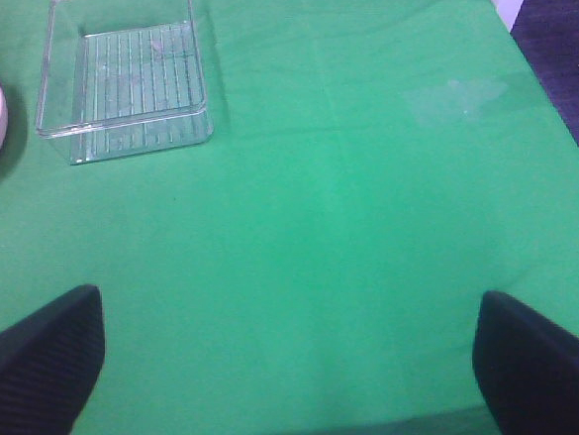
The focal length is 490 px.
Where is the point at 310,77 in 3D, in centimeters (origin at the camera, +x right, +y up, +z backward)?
(2.0, 13.3, -46.8)

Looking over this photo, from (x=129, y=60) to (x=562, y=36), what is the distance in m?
1.36

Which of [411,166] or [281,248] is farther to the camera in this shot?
[411,166]

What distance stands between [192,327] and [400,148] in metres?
0.22

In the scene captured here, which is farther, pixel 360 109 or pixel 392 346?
pixel 360 109

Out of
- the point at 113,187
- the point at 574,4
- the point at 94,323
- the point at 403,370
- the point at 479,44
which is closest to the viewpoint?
the point at 94,323

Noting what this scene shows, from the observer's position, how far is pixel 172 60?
0.49 m

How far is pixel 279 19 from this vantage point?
1.696ft

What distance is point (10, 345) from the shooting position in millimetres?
88

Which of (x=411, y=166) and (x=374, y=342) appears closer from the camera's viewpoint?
(x=374, y=342)

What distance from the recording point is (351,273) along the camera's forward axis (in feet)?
1.17

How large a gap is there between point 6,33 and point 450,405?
542 mm

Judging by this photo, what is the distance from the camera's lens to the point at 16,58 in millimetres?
494

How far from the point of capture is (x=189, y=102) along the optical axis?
1.498 ft

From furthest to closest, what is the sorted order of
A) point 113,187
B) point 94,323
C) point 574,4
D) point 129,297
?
1. point 574,4
2. point 113,187
3. point 129,297
4. point 94,323

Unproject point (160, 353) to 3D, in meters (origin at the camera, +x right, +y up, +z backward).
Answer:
(-0.085, -0.089, -0.332)

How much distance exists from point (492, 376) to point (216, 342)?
244 mm

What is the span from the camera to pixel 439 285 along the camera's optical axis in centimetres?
35.0

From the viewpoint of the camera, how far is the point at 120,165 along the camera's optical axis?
0.42m

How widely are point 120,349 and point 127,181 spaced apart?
0.456ft

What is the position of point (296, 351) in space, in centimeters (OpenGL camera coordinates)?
(0.5, -8.7, -33.0)

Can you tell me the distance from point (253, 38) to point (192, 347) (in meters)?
0.32

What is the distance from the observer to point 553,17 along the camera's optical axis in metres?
1.45
